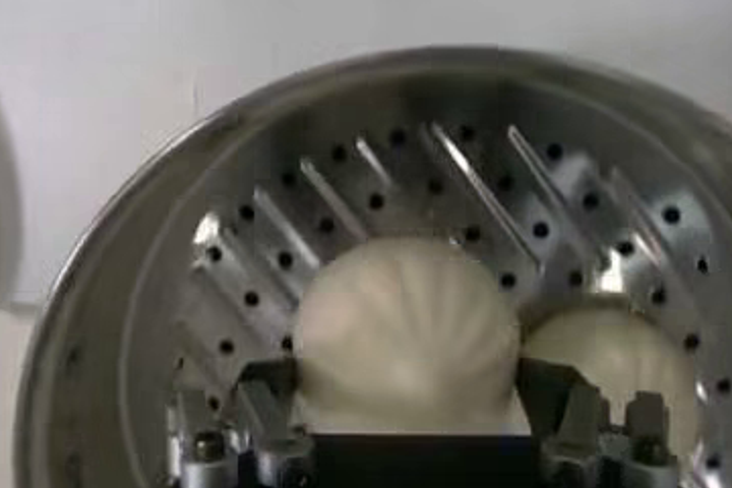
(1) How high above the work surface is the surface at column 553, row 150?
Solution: 0.144 m
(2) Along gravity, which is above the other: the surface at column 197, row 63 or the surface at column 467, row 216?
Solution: the surface at column 467, row 216
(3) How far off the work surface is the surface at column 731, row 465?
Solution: 0.149 m
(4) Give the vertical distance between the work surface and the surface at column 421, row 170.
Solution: 0.144 m
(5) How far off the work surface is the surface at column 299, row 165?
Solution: 0.145 m
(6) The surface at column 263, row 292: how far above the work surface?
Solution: 0.145 m
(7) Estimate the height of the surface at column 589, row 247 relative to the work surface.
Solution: 0.145 m
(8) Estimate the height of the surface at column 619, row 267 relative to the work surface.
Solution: 0.145 m
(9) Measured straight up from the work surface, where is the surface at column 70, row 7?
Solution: 0.000 m
